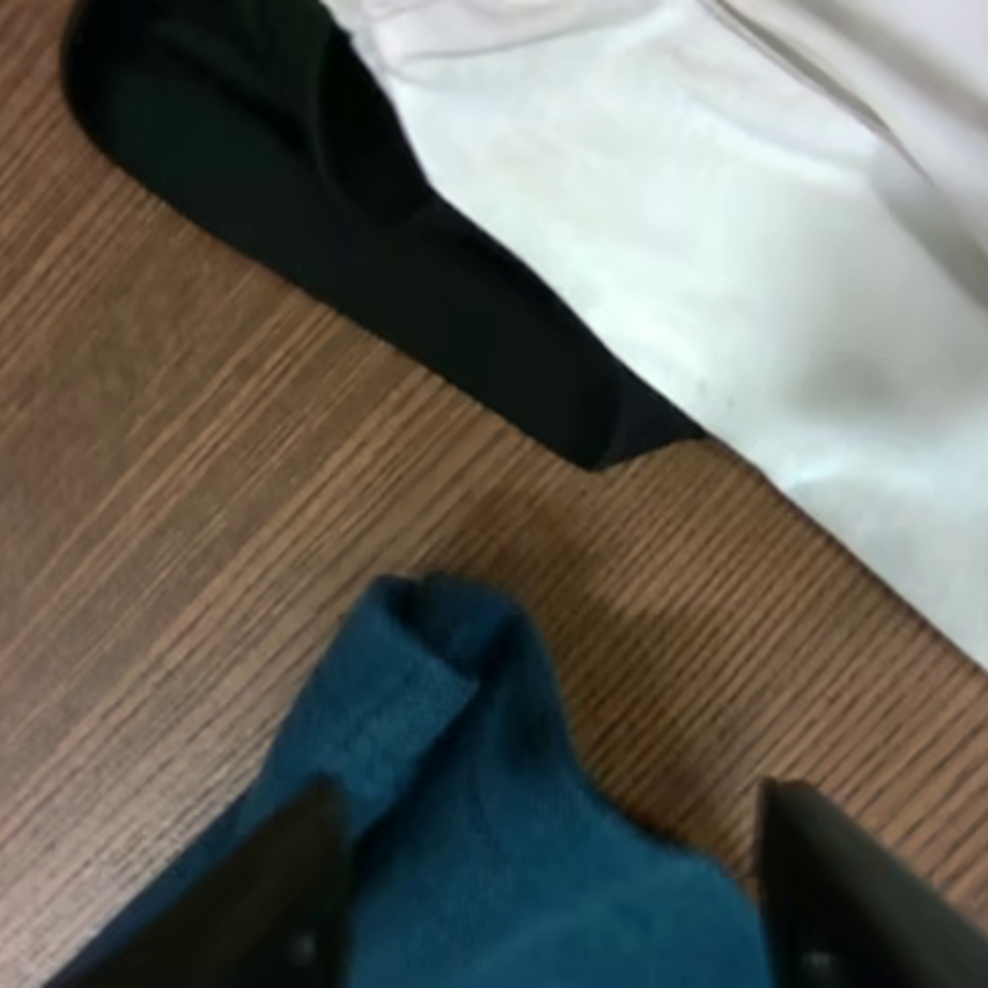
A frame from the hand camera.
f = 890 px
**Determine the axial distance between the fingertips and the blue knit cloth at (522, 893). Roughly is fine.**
Approximately 4 cm.

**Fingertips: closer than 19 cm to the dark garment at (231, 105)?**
Yes.

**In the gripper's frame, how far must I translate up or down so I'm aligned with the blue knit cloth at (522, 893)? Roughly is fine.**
6 cm down.

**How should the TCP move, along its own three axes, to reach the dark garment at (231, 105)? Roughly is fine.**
6 cm left, then 7 cm up, then 10 cm forward.

